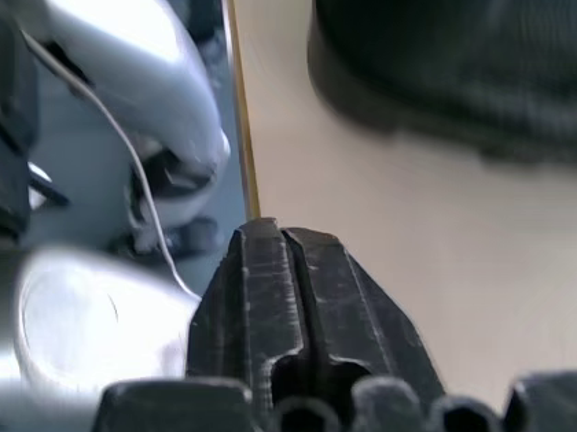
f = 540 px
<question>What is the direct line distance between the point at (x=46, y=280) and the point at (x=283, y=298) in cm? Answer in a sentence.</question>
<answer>The distance is about 23.3cm.</answer>
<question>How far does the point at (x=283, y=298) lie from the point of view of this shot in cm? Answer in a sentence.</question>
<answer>It's 7.1cm away.</answer>
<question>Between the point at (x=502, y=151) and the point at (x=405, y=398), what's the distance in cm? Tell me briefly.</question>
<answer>Close to 15.5cm.</answer>
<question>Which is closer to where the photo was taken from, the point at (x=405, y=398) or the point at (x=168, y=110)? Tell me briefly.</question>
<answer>Closer: the point at (x=405, y=398)</answer>
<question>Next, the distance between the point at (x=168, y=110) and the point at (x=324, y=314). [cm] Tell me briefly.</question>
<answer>approx 47.9cm</answer>
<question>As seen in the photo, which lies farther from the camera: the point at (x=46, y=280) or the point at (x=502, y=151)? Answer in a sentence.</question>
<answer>It's the point at (x=46, y=280).</answer>
